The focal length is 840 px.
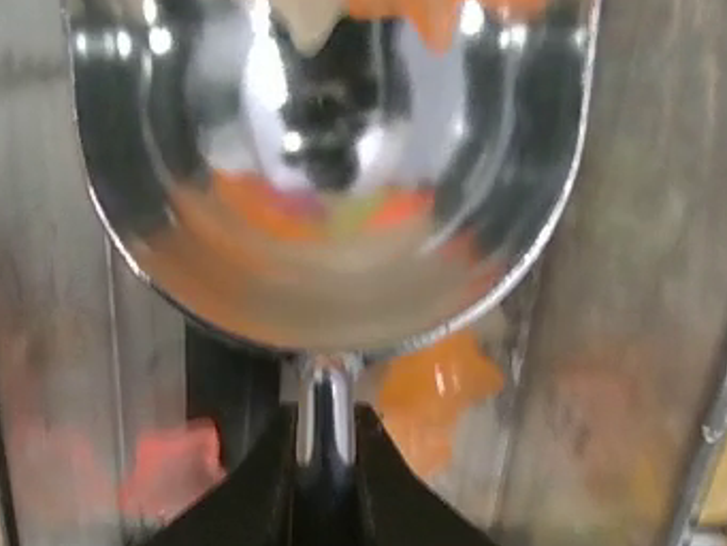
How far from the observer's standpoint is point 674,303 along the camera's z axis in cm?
15.7

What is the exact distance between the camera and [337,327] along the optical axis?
0.11 meters

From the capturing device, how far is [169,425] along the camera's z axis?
157 mm

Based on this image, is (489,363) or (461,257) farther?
(489,363)

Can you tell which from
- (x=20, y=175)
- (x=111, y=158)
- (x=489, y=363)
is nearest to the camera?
(x=111, y=158)

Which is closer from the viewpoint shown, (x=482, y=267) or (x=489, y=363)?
(x=482, y=267)

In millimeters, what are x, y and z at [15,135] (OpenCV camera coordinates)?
(-55, -22, 132)

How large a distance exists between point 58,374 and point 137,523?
38 millimetres

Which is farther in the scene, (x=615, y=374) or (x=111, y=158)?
(x=615, y=374)

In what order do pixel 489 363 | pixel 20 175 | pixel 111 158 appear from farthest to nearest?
1. pixel 489 363
2. pixel 20 175
3. pixel 111 158

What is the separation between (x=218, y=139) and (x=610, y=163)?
0.229 feet

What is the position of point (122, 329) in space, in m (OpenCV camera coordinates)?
(-0.043, 0.010, 0.148)

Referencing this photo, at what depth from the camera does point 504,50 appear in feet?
0.36

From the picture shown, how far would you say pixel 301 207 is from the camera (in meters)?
0.11

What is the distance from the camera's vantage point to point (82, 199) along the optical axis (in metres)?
0.14

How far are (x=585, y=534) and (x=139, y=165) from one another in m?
0.13

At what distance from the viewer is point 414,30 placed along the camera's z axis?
0.11 m

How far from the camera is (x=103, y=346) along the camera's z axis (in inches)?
5.88

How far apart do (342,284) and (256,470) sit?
2.7 cm

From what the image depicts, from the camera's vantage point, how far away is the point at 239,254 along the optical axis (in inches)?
4.29

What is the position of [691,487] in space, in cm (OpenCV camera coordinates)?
(6.9, 4.5, 17.6)

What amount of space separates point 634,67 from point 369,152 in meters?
0.05

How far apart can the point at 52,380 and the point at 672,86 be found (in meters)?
0.12
